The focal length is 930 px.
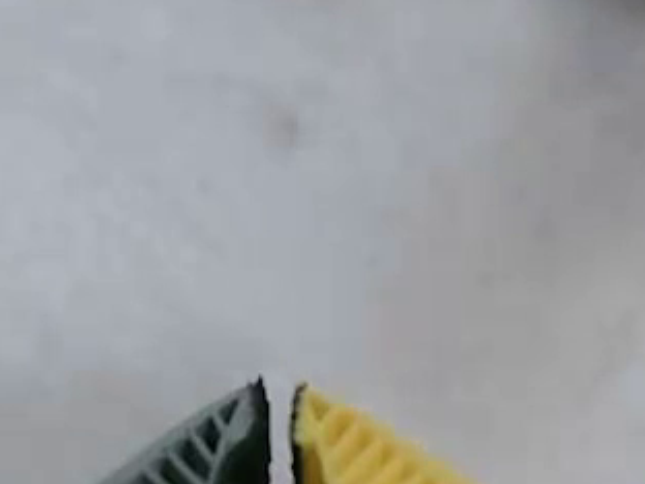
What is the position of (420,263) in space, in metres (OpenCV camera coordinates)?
(0.016, 0.004, 0.153)

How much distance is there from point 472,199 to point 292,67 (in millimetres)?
38

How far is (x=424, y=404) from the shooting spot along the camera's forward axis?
14.9cm

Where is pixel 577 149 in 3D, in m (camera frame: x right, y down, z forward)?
(0.043, -0.015, 0.155)

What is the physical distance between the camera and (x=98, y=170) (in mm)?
158

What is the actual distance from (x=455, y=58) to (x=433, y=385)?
5.5 cm

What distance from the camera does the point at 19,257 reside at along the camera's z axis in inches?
6.15

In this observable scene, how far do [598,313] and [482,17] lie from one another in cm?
5.3

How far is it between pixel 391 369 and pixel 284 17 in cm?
6.3

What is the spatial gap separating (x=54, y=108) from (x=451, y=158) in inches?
2.69

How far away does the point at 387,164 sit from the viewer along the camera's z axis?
156 mm

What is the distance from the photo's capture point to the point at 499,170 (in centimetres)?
15.5

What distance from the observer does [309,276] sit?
15.3 centimetres

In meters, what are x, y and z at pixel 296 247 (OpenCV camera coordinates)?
(-0.004, 0.001, 0.154)

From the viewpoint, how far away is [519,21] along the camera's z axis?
6.24 inches

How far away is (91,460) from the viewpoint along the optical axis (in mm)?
150

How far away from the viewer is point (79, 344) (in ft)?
0.503
